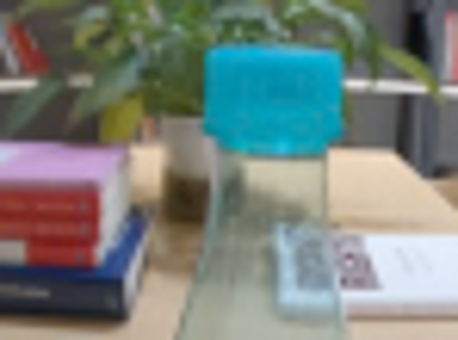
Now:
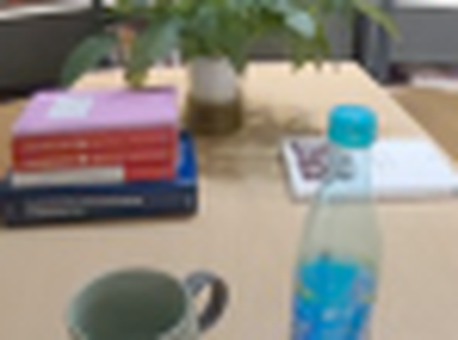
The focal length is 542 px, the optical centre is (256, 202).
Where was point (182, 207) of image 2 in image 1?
[104, 309]
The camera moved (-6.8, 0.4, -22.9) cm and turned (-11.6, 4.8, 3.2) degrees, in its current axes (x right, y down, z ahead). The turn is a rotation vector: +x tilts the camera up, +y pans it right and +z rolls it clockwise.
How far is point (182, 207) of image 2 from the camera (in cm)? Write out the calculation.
In image 1: (104, 309)
Lens distortion: too large to triangulate
Depth ≈ 65.7 cm
